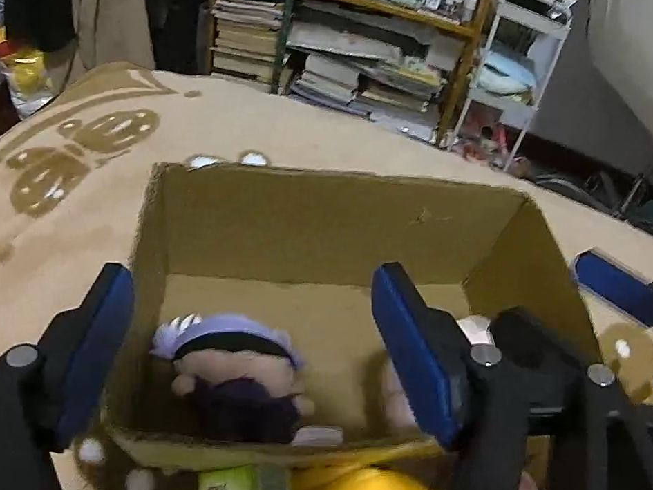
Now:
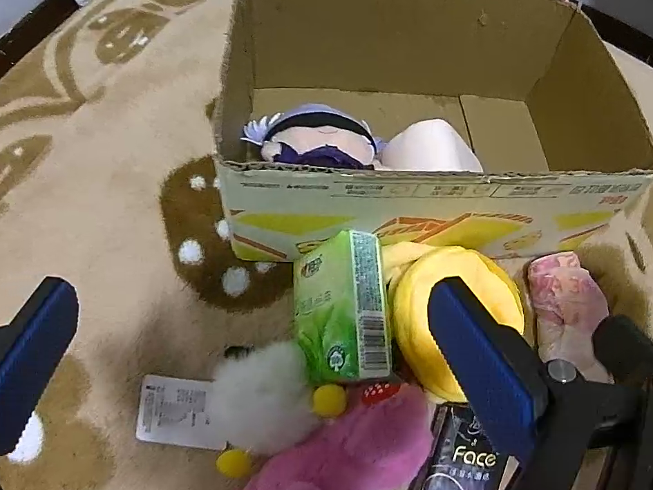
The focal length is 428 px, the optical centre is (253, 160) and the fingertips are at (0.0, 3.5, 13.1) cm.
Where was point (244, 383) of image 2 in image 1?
out of view
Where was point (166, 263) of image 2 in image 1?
[66, 459]
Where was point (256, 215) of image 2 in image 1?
[153, 453]
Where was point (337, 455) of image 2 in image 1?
out of view
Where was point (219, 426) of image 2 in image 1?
out of view
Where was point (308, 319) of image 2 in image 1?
out of view
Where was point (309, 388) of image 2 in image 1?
out of view
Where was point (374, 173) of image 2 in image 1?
[279, 450]
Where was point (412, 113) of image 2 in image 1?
[336, 310]
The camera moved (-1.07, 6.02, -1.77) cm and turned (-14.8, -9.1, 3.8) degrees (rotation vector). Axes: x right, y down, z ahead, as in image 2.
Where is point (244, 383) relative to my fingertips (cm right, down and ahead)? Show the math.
Same point in image 1: out of view, so can't triangulate
Depth by eye ≈ 17.7 cm
Right of the camera ≈ -0.4 cm
Down from the camera ≈ 10.3 cm
Offset = (right, down, depth) − fingertips = (-0.4, 10.3, 17.7) − (0.0, 3.5, 13.1) = (-0.4, 6.8, 4.6) cm
Is that point where the fingertips would close? no
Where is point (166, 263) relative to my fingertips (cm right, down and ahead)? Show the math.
Same point in image 1: (66, 459)
Lens distortion: too large to triangulate
Depth by eye ≈ 25.7 cm
Right of the camera ≈ -5.4 cm
Down from the camera ≈ 6.5 cm
Offset = (right, down, depth) − fingertips = (-5.4, 6.5, 25.7) − (0.0, 3.5, 13.1) = (-5.4, 3.0, 12.6) cm
Is that point where the fingertips would close? no
